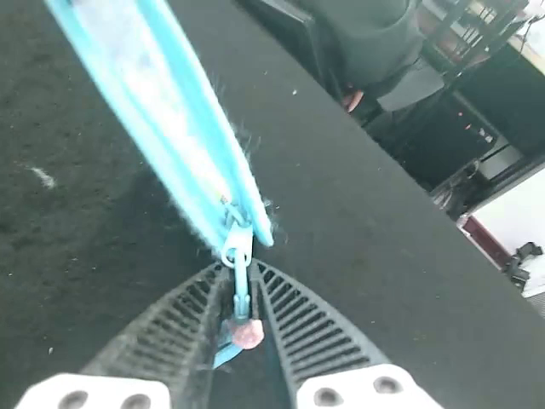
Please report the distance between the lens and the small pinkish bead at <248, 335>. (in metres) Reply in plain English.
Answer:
It's 0.135 m away.
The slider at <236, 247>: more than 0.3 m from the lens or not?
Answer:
no
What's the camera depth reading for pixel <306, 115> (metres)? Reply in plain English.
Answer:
It's 0.409 m away.
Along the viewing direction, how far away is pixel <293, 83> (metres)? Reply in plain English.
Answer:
About 0.427 m from the camera.
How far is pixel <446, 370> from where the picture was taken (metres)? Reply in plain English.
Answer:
0.323 m from the camera.
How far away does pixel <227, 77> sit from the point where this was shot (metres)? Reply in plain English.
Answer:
Somewhere near 0.389 m.
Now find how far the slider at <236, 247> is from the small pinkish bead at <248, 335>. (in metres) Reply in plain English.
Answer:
It comes to 0.031 m.
